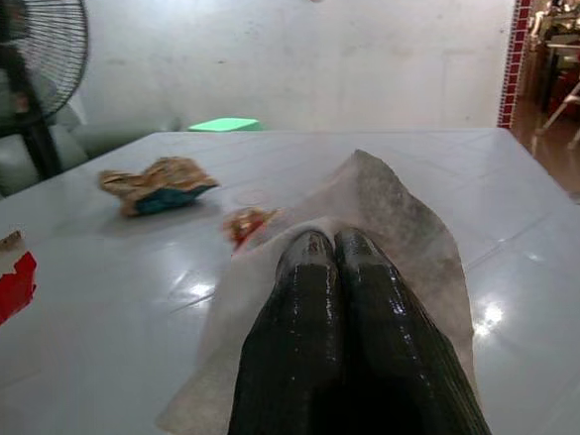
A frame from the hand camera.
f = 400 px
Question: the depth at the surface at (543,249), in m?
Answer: 0.364 m

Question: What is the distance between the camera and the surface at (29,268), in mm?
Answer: 237 mm

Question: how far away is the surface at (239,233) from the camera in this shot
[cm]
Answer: 35.8 cm

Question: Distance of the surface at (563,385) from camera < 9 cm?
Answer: No

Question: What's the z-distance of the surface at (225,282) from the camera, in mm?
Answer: 116 mm

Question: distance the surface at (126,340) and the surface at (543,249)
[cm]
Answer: 36.3 cm

